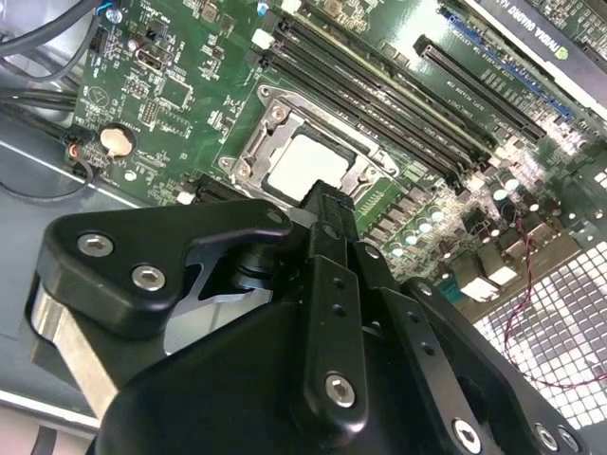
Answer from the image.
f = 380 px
the spot at column 337, row 327 or the spot at column 564, row 218 farther away	the spot at column 564, row 218
straight-line distance the spot at column 37, row 123 to the spot at column 605, row 151	0.37m
the spot at column 483, row 324 z-depth	0.27m
the spot at column 605, row 151 z-depth	0.23m
direct distance the spot at column 135, row 356–the spot at column 483, row 324	0.27m
the spot at column 37, row 123 depth (from camera)	0.26m
the spot at column 564, row 218–the spot at column 47, row 215 distance	0.33m
